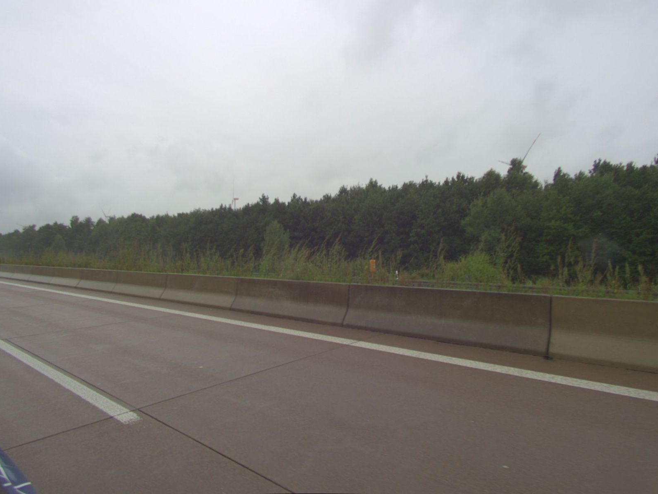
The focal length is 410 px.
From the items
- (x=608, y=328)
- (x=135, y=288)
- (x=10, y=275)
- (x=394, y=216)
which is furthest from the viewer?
(x=394, y=216)

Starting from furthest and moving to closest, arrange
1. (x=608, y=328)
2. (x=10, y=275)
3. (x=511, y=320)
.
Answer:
(x=10, y=275) → (x=511, y=320) → (x=608, y=328)

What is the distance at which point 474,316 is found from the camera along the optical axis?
6522 millimetres

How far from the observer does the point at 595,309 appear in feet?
18.0

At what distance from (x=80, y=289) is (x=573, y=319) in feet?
55.6

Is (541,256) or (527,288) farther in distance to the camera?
(541,256)

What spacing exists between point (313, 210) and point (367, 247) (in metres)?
65.5

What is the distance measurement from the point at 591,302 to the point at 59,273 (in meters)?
20.6

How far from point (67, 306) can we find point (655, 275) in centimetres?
1363

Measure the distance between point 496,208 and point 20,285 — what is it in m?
48.6

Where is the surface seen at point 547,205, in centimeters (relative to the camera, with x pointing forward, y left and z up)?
(4881, -2542, 472)

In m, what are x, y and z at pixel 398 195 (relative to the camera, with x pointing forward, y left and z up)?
(64.77, -10.86, 7.81)

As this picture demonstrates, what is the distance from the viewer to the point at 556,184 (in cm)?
5219

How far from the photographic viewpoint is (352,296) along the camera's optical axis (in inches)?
314

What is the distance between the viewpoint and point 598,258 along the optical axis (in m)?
6.93

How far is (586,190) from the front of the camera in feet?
159

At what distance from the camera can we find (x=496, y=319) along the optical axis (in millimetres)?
6242

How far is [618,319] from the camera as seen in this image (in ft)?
17.5

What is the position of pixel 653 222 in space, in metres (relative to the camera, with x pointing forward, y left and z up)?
(43.55, -33.41, 2.42)

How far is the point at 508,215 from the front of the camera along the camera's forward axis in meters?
54.8

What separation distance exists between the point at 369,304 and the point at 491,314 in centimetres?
218

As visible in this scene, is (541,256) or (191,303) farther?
(541,256)

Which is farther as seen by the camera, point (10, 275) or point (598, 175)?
point (598, 175)
